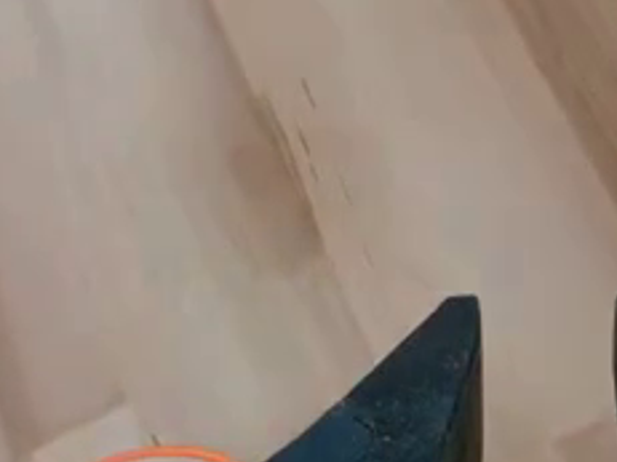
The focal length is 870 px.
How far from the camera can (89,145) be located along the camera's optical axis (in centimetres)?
38.2

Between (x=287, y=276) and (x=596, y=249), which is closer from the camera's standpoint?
(x=596, y=249)

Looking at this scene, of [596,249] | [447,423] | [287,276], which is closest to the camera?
[447,423]

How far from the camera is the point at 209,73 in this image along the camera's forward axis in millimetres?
379

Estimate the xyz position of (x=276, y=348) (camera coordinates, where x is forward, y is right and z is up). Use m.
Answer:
(0.345, -0.011, -0.045)

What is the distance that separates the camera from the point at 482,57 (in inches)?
13.97

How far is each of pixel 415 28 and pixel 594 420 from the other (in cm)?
17.7

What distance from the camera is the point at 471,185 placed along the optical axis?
1.126 feet

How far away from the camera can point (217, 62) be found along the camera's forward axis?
379 millimetres

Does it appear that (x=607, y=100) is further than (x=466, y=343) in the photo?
Yes

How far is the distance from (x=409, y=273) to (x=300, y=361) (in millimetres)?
54

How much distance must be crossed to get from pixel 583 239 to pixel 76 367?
204 millimetres

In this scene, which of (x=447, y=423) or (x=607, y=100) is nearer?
(x=447, y=423)

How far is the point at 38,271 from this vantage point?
0.373 m

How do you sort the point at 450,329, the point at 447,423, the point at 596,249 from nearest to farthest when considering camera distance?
the point at 447,423 < the point at 450,329 < the point at 596,249

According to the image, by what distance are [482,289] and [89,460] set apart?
0.529 feet

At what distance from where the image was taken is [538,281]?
329 millimetres

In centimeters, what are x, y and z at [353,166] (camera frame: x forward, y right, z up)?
(35.5, 2.0, 2.6)

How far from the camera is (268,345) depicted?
346 mm

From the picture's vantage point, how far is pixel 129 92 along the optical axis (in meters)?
0.384

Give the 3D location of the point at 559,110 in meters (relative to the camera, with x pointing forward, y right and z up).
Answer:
(0.343, 0.103, 0.049)

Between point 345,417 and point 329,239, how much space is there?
277 millimetres

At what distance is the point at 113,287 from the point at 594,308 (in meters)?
0.190
